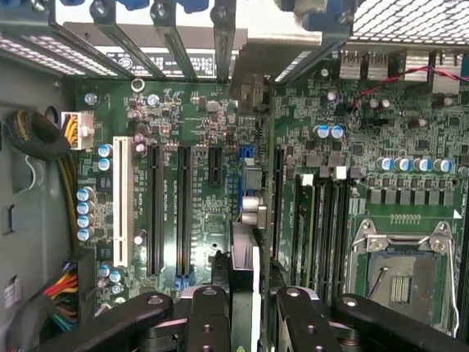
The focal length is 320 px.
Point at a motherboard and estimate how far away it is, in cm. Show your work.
Pixel: (352, 182)
Endpoints: (78, 170), (467, 202)
Size in the image = sqrt((467 - 78)**2 + (202 - 170)**2) = 390 px
Physical size ~ 27.4 cm
Distance from the camera = focal length * physical size / size in the image = 320 * 27.4 / 390 = 22.5 cm
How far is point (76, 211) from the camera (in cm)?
22.3
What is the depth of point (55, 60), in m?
0.161
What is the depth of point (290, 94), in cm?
21.9
